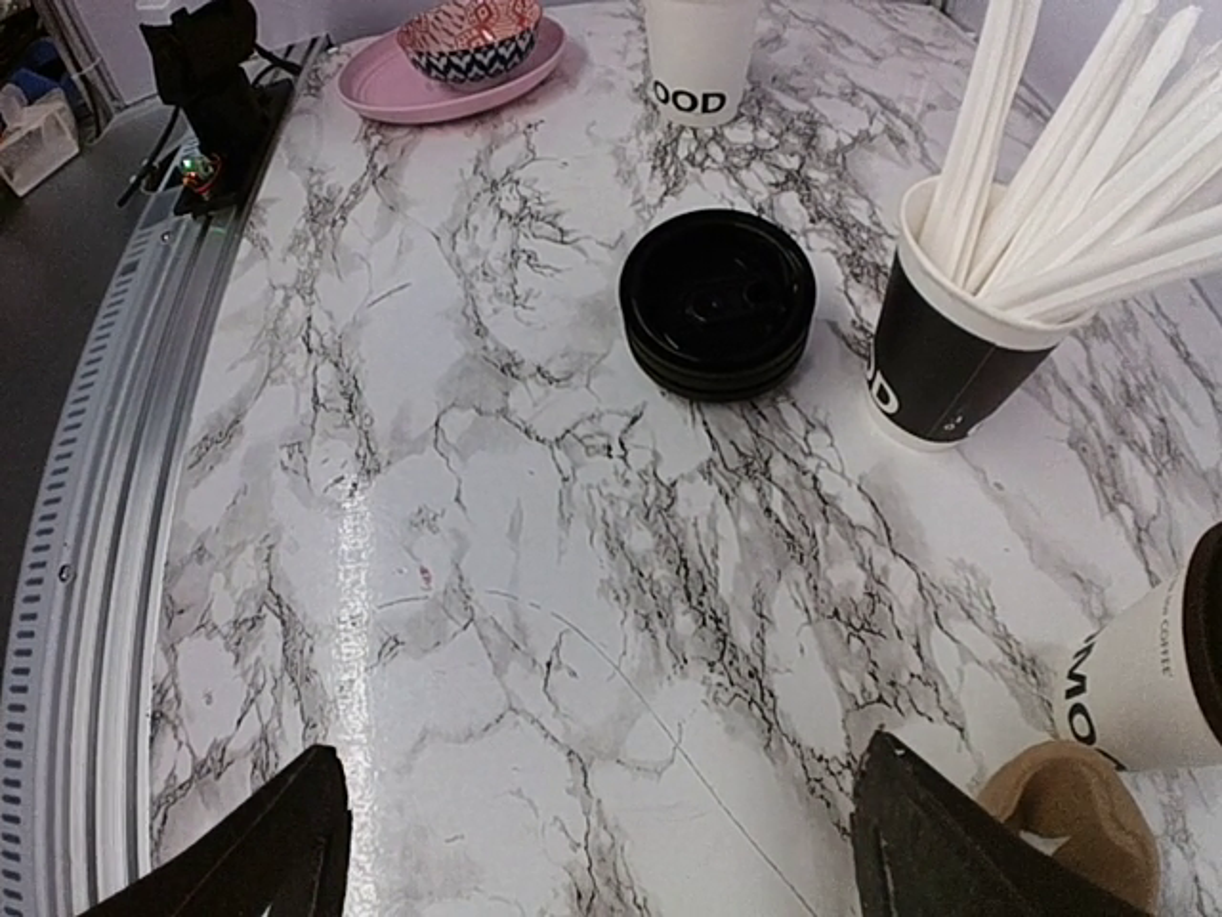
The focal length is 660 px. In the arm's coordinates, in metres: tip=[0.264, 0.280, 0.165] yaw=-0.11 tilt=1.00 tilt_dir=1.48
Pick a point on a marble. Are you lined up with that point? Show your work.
Marble: pixel (600, 625)
Going straight down, the gripper lands at: (613, 804)
Offset right in the image ≈ -0.004 m
Offset up in the image ≈ 0.073 m
Image right, in the arm's axes = (cos(yaw), sin(yaw)) = (cos(-0.11), sin(-0.11)) = (0.994, -0.110)
Image up, in the arm's axes = (-sin(yaw), cos(yaw)) = (0.110, 0.994)
Move = offset right · image right + offset up · image up = -0.004 · (0.994, -0.110) + 0.073 · (0.110, 0.994) = (0.004, 0.073) m
Goal = tip + move = (0.264, 0.280) + (0.004, 0.073) = (0.268, 0.353) m
Length of the move = √(0.004² + 0.073²) = 0.073 m
Lined up (within 0.02 m)? 0.073 ≥ 0.02, so no
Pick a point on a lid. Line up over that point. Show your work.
Lid: pixel (715, 287)
Going straight down, the gripper lands at: (613, 804)
Offset right in the image ≈ 0.054 m
Offset up in the image ≈ 0.223 m
Image right, in the arm's axes = (cos(yaw), sin(yaw)) = (cos(-0.11), sin(-0.11)) = (0.994, -0.110)
Image up, in the arm's axes = (-sin(yaw), cos(yaw)) = (0.110, 0.994)
Move = offset right · image right + offset up · image up = 0.054 · (0.994, -0.110) + 0.223 · (0.110, 0.994) = (0.078, 0.216) m
Goal = tip + move = (0.264, 0.280) + (0.078, 0.216) = (0.342, 0.496) m
Length of the move = √(0.078² + 0.216²) = 0.230 m
Lined up to begin with (within 0.02 m)? 0.230 ≥ 0.02, so no
